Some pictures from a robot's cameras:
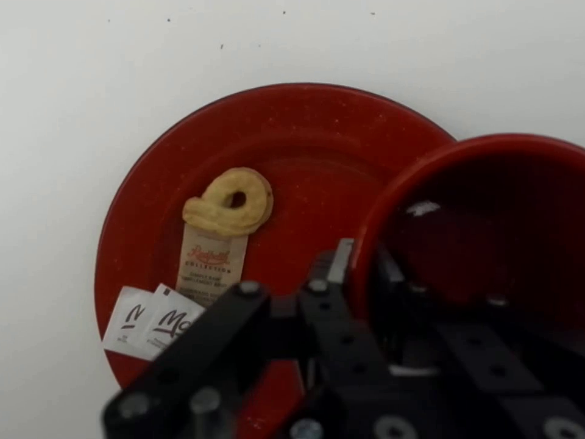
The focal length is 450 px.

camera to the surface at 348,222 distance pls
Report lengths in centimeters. 28.5 centimeters
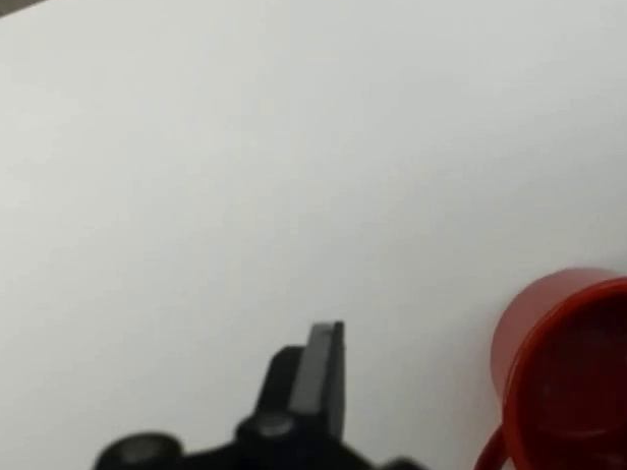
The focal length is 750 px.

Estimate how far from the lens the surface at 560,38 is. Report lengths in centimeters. 31.8 centimeters
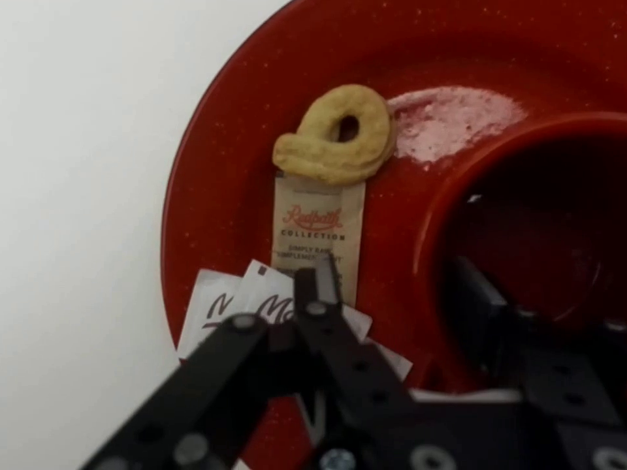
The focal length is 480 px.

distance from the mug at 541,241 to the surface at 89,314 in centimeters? 23.0 centimeters
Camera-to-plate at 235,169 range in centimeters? 21.6 centimeters
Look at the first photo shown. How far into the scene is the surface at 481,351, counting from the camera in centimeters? 9.7 centimeters
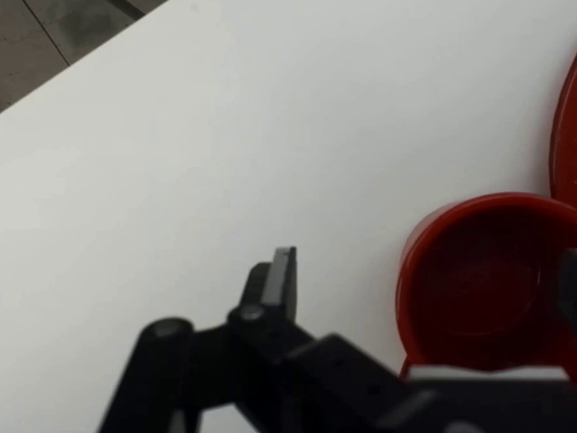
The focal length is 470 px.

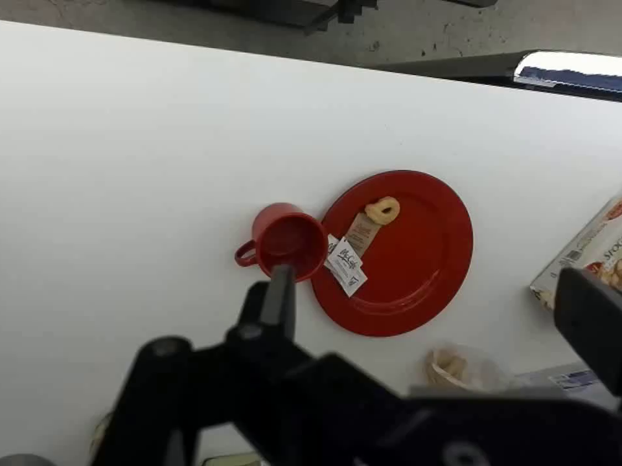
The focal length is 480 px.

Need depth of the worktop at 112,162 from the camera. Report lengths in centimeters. 58.4 centimeters
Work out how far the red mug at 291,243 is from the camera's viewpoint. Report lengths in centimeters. 66.0 centimeters
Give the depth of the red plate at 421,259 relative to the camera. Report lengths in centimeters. 72.0 centimeters
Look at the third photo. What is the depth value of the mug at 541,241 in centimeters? 21.3 centimeters
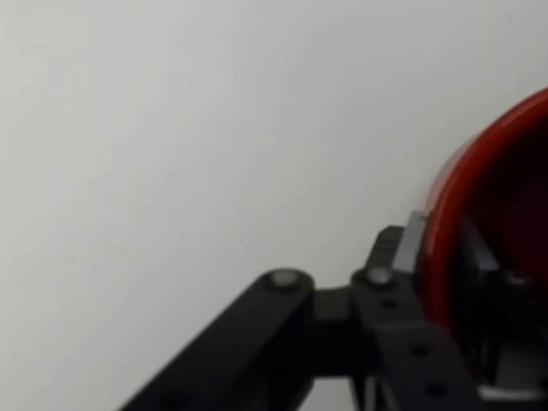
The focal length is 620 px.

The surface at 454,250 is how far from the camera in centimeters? 15.1 centimeters
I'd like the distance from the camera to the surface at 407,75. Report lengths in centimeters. 22.5 centimeters
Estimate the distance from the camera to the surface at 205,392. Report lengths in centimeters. 9.5 centimeters
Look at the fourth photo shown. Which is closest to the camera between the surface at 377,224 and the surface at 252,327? the surface at 252,327
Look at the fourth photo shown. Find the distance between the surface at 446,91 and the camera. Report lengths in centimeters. 26.1 centimeters
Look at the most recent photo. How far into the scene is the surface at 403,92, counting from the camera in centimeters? 22.6 centimeters
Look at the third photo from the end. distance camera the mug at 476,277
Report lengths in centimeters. 26.2 centimeters
